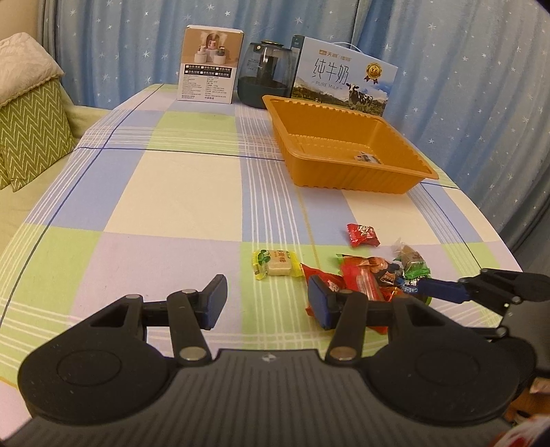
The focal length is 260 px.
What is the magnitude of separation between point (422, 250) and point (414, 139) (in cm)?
72.9

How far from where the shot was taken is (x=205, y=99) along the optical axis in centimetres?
55.6

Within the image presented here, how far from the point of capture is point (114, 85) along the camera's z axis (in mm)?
915

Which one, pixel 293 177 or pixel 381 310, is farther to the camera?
pixel 293 177

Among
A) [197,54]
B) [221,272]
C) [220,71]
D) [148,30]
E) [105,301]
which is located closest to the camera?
[105,301]

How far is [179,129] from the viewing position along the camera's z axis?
419 mm

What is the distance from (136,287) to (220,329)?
80 mm

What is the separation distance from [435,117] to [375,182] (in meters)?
0.70

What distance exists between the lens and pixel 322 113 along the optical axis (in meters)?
0.46

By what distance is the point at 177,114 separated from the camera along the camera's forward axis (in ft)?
1.56

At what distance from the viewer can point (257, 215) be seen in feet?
0.96

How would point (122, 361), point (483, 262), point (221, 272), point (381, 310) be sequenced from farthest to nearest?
point (483, 262) → point (221, 272) → point (381, 310) → point (122, 361)

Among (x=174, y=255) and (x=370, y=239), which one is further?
(x=370, y=239)

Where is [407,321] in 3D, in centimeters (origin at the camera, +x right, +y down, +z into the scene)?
(4.6, 3.4, 7.0)

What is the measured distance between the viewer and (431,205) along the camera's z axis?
0.40 meters

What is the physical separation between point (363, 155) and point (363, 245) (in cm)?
20.6

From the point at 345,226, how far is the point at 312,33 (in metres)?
0.72

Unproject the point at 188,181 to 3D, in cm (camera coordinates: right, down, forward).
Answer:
(-10.2, -4.6, 31.5)

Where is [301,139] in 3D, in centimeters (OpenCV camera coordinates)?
(6.2, -14.9, 46.6)

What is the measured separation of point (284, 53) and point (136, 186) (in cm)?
46.5

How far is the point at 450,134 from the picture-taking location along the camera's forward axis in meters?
0.78

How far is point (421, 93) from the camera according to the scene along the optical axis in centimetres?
72.4

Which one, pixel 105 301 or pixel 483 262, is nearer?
pixel 105 301
